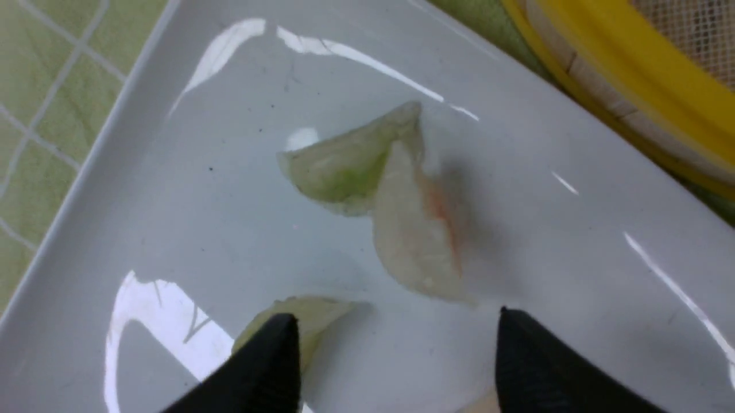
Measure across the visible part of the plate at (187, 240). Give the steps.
Real size: about 20.0 cm
Edges: (62, 206), (704, 206)
Apparent size = 704 - 62 = 642 px
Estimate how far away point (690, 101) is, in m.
0.086
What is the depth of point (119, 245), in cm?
19.5
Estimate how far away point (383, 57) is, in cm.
15.4
